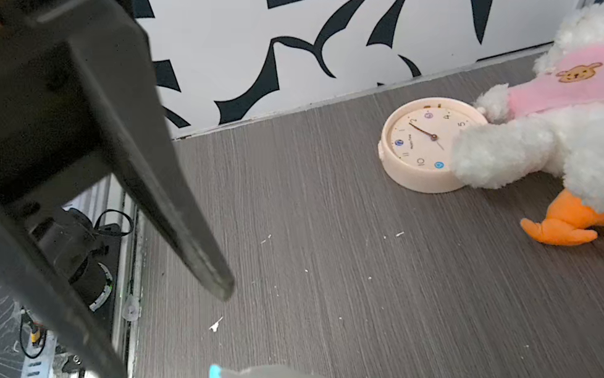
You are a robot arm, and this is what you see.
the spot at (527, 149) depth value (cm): 48
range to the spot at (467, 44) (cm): 74
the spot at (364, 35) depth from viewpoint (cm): 70
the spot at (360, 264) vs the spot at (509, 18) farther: spot at (509, 18)
